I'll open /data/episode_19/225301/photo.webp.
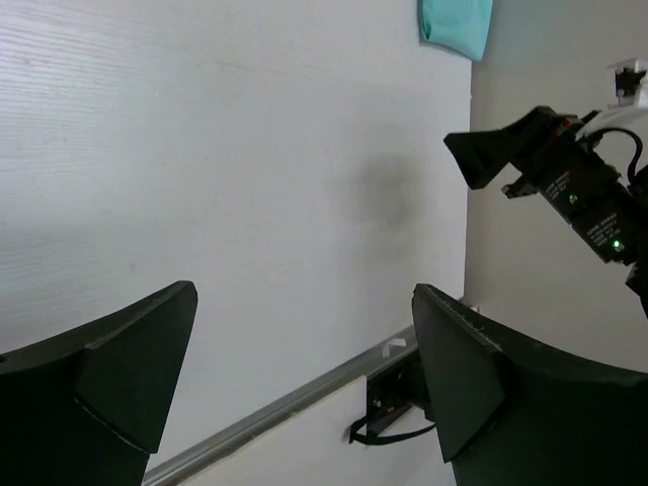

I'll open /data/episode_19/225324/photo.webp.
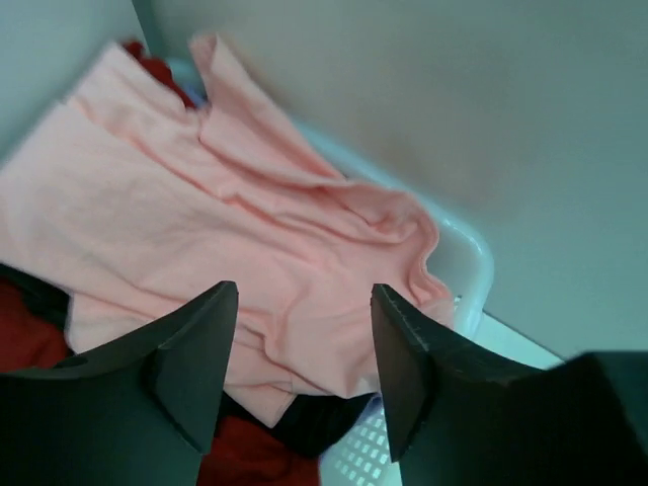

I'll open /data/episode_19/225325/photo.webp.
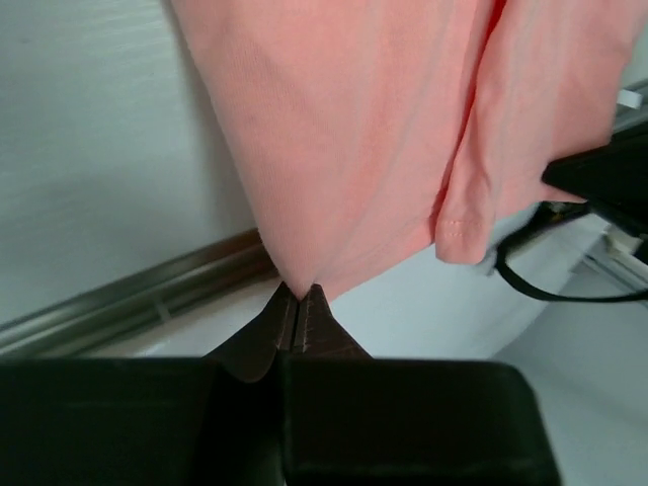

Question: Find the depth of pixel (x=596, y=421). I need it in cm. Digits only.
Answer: 69.5

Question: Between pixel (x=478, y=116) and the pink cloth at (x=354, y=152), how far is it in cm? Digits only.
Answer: 7.4

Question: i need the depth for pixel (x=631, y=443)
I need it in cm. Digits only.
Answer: 66.2

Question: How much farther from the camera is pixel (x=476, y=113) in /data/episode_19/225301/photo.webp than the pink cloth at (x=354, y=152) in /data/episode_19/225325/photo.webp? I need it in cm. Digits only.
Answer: 63.9

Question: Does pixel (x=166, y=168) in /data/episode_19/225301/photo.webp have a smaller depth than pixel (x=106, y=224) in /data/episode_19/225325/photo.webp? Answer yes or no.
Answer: No

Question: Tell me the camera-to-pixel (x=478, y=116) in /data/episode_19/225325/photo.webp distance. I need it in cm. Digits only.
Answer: 18.0

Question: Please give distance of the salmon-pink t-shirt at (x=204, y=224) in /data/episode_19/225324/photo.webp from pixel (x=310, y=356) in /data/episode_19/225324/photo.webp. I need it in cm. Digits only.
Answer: 13.1

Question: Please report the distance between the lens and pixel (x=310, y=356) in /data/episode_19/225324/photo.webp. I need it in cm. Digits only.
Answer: 30.1

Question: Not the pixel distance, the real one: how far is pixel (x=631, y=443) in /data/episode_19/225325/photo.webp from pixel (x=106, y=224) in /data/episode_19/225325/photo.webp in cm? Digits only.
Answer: 87.3

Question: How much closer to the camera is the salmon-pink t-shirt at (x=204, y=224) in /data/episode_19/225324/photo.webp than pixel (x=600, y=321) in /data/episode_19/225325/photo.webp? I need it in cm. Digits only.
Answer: 38.9

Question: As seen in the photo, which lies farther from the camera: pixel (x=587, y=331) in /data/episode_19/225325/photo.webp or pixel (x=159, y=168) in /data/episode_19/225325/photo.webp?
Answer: pixel (x=587, y=331) in /data/episode_19/225325/photo.webp

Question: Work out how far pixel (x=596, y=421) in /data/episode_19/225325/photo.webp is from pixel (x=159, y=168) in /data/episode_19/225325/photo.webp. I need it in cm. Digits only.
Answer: 86.1

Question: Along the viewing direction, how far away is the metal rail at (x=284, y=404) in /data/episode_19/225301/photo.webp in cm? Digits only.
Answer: 50.0

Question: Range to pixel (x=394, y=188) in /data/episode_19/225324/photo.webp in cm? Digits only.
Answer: 31.1

